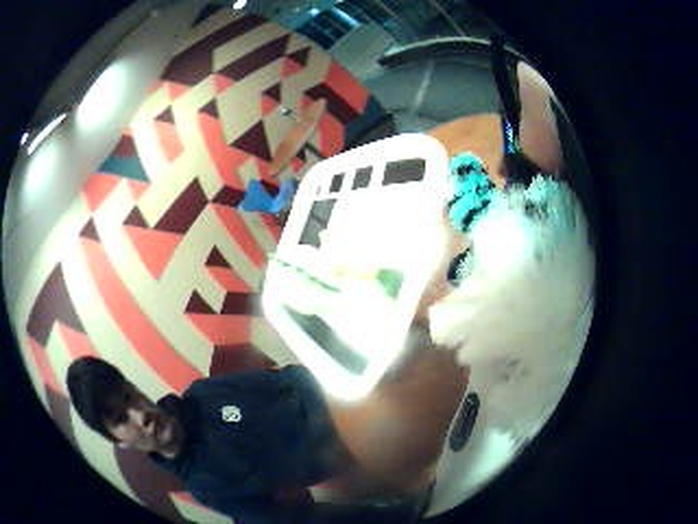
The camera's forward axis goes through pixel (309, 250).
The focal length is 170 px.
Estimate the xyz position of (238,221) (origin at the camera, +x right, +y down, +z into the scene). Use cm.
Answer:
(-82.4, -33.8, 186.4)

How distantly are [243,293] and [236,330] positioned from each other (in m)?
0.368

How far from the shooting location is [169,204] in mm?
1268

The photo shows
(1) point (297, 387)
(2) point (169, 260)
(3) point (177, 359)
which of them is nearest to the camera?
(1) point (297, 387)

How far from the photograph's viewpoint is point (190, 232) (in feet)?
4.511

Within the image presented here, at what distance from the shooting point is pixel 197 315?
1080mm

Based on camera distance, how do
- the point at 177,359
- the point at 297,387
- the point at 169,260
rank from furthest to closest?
the point at 169,260 > the point at 177,359 > the point at 297,387

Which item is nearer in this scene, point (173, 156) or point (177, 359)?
point (177, 359)

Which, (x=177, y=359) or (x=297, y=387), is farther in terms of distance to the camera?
(x=177, y=359)

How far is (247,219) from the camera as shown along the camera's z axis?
196.9 cm

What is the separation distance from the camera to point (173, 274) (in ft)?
3.618

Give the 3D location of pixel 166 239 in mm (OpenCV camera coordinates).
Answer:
(-1224, -99, 1172)

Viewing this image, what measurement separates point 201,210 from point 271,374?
167.5cm

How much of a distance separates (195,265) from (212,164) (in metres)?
1.194

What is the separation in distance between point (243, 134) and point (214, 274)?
167.1 centimetres

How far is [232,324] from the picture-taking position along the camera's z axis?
4.075 feet

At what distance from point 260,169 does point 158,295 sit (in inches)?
71.48

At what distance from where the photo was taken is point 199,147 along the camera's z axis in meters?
1.510

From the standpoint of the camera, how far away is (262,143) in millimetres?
1891

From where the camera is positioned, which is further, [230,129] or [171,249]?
[230,129]

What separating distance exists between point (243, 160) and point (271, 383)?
2209mm

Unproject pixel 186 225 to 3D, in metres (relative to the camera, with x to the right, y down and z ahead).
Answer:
(-1.159, -0.232, 1.361)

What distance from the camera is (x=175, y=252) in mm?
1197
